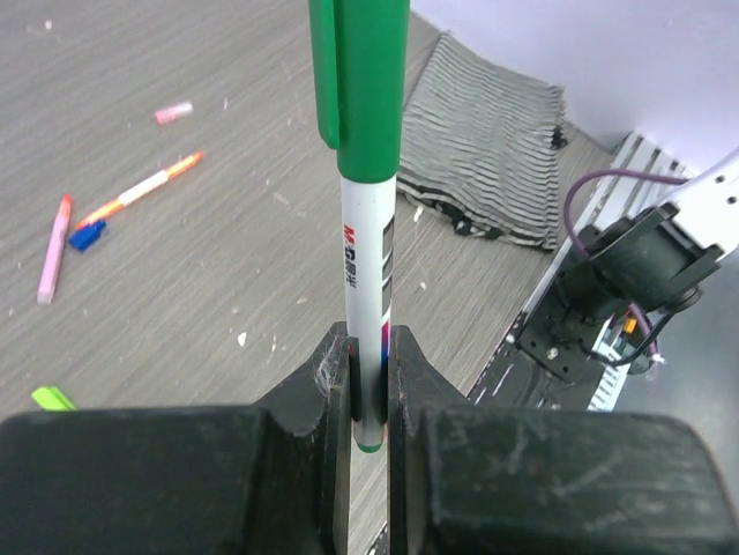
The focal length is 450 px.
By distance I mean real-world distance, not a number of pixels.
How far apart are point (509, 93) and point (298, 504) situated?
65.4 cm

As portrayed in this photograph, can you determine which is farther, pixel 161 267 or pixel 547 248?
pixel 547 248

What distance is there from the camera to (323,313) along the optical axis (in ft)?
1.40

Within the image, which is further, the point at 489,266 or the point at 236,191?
the point at 489,266

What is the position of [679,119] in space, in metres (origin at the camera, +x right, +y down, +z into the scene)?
(0.419, -0.216, 0.605)

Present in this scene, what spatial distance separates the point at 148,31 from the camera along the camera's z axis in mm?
521

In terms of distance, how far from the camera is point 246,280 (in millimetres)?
422

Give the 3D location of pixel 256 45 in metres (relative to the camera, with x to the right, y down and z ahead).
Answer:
(-0.139, -0.287, 0.552)

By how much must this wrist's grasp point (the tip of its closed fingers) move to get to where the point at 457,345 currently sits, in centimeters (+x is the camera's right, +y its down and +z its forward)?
(8.9, 4.7, 29.5)

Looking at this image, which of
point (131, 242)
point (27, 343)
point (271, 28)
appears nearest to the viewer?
point (27, 343)

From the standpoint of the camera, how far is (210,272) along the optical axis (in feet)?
1.37

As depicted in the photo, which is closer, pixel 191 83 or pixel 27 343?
pixel 27 343

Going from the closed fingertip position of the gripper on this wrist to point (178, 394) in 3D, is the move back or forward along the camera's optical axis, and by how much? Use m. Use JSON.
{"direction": "forward", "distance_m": 0.217}

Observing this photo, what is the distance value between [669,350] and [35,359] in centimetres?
61.8

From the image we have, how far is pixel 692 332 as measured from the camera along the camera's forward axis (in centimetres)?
52.1

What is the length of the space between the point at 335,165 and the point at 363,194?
17.28 inches

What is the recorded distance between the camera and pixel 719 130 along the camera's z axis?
583 mm

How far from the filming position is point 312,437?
2.33 inches

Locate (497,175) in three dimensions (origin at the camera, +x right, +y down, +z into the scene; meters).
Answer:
(0.151, -0.124, 0.537)

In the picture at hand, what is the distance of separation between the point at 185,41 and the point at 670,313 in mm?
586

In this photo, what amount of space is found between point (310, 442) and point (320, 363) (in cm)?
4.9

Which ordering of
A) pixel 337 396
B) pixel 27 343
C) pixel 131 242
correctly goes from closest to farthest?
pixel 337 396 < pixel 27 343 < pixel 131 242

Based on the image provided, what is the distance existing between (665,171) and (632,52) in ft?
0.56

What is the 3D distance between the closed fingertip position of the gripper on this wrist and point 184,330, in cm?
28.9

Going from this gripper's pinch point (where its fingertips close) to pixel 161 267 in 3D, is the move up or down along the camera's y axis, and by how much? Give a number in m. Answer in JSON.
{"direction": "up", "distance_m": 0.028}

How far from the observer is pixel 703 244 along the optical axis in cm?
35.3

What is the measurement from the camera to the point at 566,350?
461 millimetres
